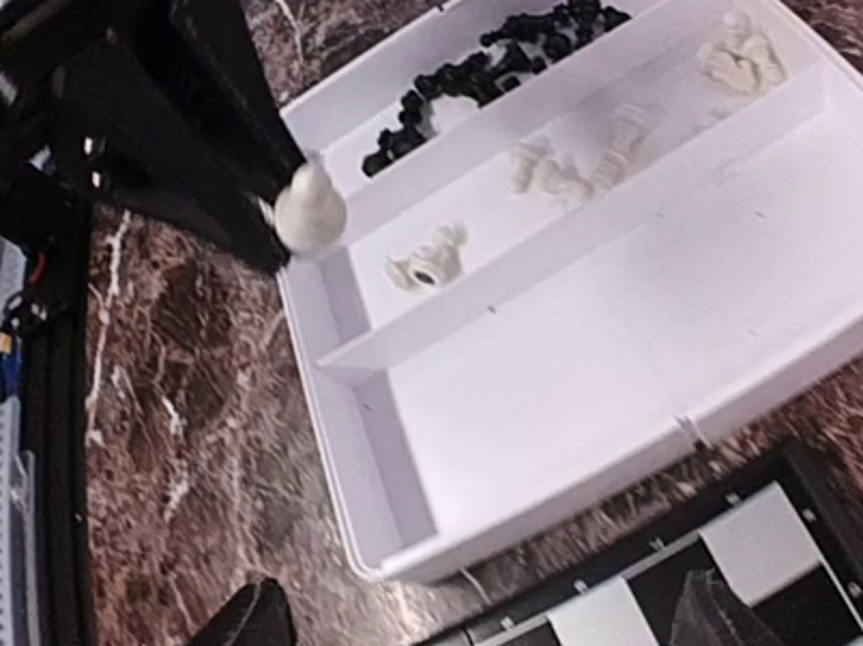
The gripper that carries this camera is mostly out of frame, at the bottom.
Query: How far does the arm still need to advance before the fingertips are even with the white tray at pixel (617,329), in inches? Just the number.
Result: 7.8
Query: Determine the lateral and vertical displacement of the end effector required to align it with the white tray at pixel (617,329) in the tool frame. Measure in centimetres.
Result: 5.6 to the right, 7.4 down
